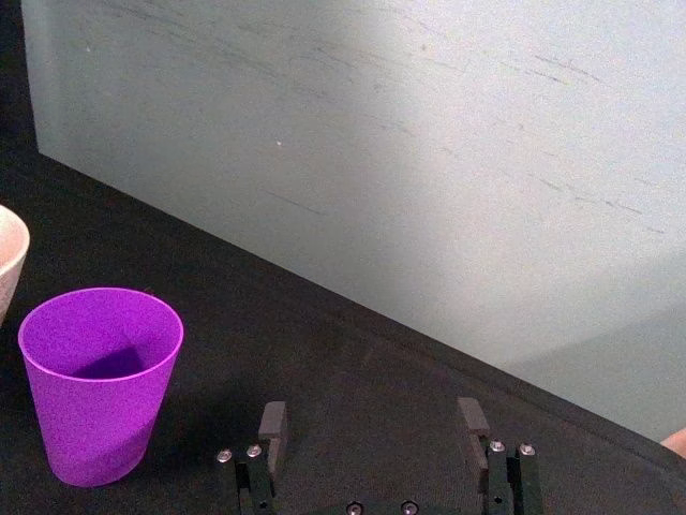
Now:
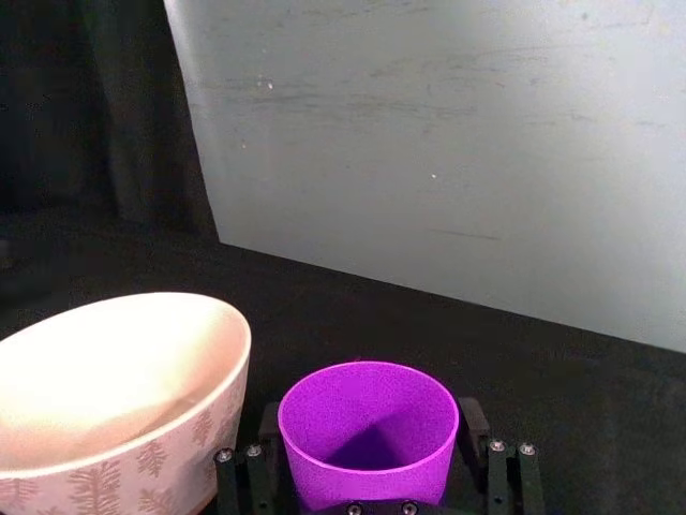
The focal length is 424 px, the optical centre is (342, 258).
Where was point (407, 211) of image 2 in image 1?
[248, 169]
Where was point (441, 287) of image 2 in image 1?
[264, 246]
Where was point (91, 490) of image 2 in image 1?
out of view
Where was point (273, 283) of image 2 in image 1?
[83, 206]
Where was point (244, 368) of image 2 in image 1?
[14, 272]
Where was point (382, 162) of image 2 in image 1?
[233, 115]
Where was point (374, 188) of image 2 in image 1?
[221, 138]
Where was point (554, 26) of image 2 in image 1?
[401, 46]
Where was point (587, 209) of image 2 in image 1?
[393, 207]
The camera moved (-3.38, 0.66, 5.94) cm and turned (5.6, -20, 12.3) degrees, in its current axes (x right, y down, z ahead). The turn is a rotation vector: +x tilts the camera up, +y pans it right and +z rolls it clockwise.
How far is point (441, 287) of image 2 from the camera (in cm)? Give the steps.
Match in image 1: (264, 246)
Lens distortion: small
Corrected for the turn = (264, 246) rotated by (-5.6, 20, -12.3) degrees = (416, 288)
Parallax in x = 416 − 441 = -25 px
Pixels from centre = 416 − 342 = 74 px
Depth = (focal length × move right − pixels from centre × move ahead) / parallax = (424 × (-3.38) − 74 × 5.94) / (-25) = (-1433.12 − 439.56) / (-25) = -1872.68 / (-25) = 74.9 cm
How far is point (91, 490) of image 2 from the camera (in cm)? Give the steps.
Match in image 1: out of view, so can't triangulate
Depth by eye ≈ 15.3 cm
